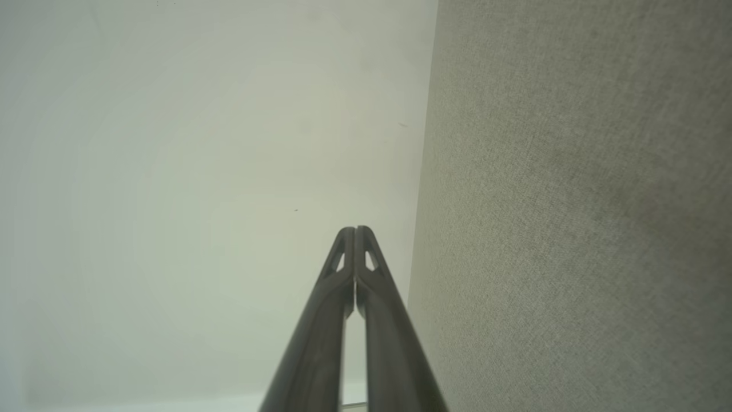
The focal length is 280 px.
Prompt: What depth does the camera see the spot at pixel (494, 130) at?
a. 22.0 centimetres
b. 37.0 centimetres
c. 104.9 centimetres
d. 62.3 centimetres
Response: a

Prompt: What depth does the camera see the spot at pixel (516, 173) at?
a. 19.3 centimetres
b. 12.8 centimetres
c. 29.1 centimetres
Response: a

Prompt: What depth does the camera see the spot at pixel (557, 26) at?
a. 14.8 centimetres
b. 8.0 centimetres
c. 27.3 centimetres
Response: a

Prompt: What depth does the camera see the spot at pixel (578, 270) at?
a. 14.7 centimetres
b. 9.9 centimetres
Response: a

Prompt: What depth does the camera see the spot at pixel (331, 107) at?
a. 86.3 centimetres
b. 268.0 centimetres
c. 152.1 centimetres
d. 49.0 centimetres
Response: d

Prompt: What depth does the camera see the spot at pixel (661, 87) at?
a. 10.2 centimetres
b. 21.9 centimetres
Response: a

